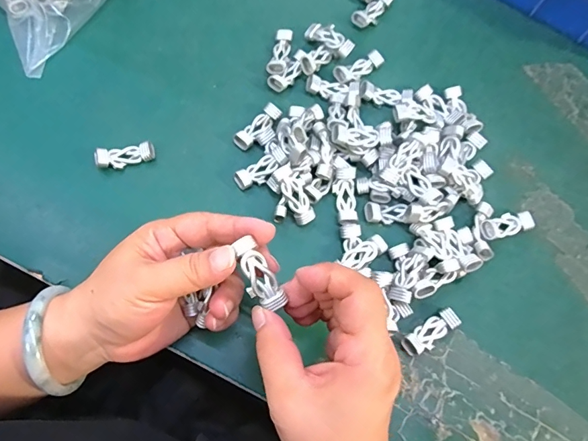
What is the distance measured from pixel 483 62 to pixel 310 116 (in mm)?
170

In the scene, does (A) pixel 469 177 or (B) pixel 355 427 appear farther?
(A) pixel 469 177

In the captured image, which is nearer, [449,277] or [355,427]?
[355,427]

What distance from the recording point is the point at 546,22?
427 mm

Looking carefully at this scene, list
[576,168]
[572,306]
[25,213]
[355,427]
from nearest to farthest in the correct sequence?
1. [355,427]
2. [25,213]
3. [572,306]
4. [576,168]

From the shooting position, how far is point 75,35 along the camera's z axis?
1.175 ft

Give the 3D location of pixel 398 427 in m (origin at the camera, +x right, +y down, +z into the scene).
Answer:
(0.070, 0.140, 0.285)

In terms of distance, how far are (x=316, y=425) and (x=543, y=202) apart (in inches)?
10.55

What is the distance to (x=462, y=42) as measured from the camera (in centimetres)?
40.9

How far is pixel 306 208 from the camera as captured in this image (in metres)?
0.320

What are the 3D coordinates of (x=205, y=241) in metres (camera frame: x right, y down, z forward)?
(-0.053, 0.013, 0.245)

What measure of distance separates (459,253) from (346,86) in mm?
163

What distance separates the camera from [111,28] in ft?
1.207

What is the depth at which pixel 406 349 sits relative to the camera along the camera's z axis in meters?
0.298

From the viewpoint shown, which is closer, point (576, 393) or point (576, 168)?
point (576, 393)

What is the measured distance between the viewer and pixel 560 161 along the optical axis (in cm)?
37.6

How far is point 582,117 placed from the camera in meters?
0.393

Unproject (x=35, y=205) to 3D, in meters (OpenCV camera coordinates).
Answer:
(-0.197, -0.012, 0.303)

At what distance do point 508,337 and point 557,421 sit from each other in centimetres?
6.1

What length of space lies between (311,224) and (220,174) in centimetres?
8.3

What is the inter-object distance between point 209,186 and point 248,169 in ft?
0.111

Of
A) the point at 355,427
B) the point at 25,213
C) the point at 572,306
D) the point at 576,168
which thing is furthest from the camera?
the point at 576,168

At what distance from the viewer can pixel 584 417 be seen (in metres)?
0.304
